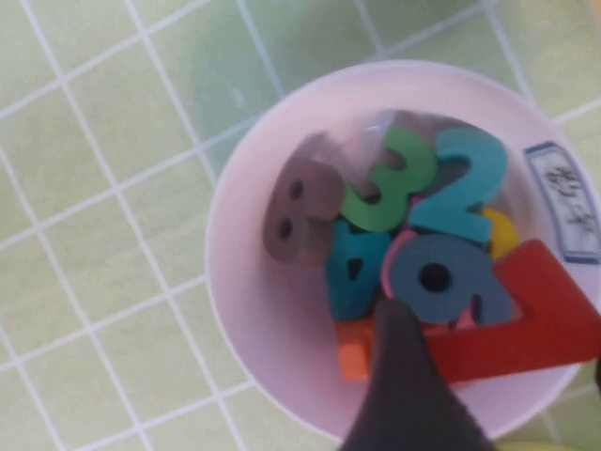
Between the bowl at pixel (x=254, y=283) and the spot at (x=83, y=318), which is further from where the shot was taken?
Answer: the spot at (x=83, y=318)
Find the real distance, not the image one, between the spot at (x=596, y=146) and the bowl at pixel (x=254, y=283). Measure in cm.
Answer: 13.7 cm
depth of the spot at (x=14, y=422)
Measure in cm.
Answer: 27.1 cm
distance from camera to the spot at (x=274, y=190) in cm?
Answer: 21.7 cm
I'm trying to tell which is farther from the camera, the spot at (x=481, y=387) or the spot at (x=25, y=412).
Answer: the spot at (x=25, y=412)
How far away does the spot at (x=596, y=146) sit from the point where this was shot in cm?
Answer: 21.1 cm
